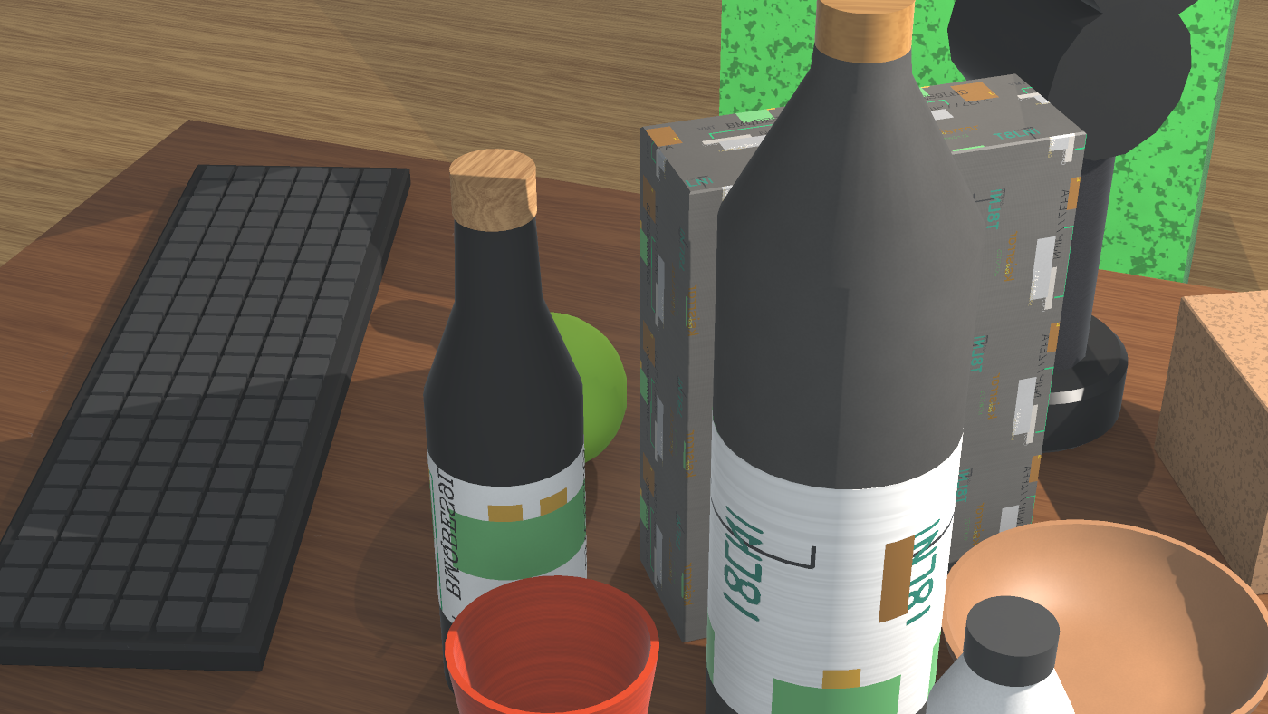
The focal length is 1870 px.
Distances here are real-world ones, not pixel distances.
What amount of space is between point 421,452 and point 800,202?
0.37m

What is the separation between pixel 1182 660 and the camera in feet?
2.53

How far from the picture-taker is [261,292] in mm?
1001

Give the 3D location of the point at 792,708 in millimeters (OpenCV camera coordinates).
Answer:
(57, 127, 679)

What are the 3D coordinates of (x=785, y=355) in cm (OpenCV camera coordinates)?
(4.9, 0.0, 60.2)

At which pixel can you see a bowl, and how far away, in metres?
(1125, 616), 0.793 metres

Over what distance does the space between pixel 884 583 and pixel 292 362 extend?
404mm

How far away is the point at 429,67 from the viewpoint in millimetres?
3317

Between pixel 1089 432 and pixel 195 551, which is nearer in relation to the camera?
pixel 195 551

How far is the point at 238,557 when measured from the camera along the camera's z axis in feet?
2.66

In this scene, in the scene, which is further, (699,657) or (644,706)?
(699,657)

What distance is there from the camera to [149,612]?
782 millimetres

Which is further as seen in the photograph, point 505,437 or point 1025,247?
point 1025,247

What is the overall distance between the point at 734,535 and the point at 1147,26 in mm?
308

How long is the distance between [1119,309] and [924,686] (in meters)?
0.39

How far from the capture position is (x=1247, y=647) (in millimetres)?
754

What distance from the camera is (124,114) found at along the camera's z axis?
3.16 metres

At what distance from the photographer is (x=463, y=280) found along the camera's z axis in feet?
2.19
